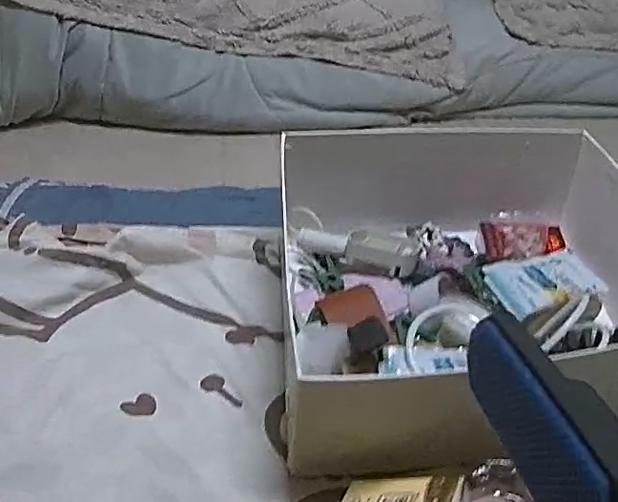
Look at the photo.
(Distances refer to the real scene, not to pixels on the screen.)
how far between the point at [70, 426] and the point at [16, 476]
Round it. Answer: Approx. 6 centimetres
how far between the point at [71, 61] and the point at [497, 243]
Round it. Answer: Approx. 58 centimetres
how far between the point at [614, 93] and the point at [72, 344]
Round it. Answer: Approx. 90 centimetres
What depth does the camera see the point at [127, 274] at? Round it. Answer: Approx. 51 centimetres
